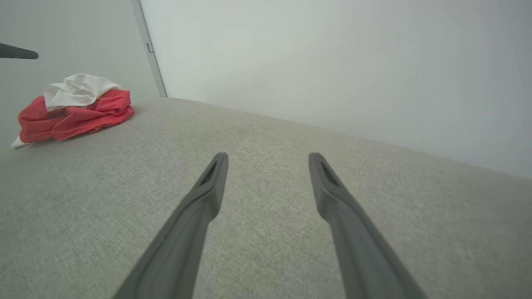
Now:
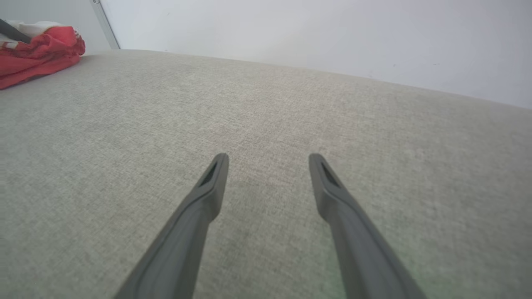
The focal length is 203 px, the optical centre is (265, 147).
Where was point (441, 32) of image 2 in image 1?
[474, 101]
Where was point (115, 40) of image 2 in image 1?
[162, 85]
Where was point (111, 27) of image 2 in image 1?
[160, 74]
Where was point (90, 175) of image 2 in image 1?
hidden
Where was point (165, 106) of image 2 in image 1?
[228, 178]
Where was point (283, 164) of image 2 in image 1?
hidden
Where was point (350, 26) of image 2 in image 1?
[383, 91]
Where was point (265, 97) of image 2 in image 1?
hidden
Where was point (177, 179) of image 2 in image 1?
[254, 264]
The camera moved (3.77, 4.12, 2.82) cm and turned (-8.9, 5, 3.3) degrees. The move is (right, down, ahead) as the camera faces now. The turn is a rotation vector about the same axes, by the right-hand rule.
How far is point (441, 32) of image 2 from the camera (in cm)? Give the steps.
Match in image 1: (474, 101)
Lens distortion: too large to triangulate
Depth ~ 34.1 cm
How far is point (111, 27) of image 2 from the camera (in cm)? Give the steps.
Match in image 1: (160, 74)
Lens distortion: too large to triangulate
Depth ~ 74.6 cm
